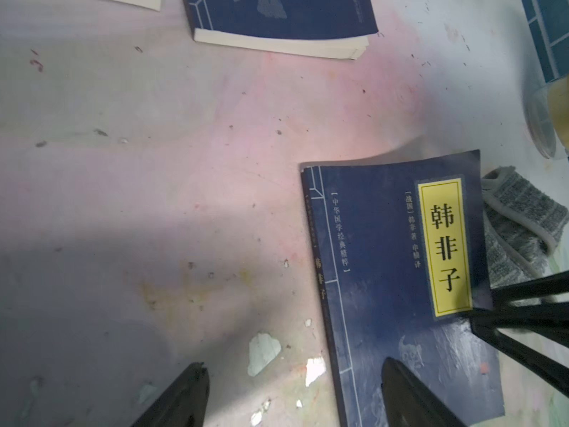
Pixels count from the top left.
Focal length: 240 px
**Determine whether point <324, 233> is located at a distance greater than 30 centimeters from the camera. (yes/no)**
no

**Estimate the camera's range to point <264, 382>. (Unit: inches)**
4.8 inches

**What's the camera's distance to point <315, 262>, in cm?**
14.7 centimeters

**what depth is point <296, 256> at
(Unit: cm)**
14.3 centimeters

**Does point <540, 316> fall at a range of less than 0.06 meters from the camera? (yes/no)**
no

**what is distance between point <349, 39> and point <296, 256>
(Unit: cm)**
15.0 centimeters

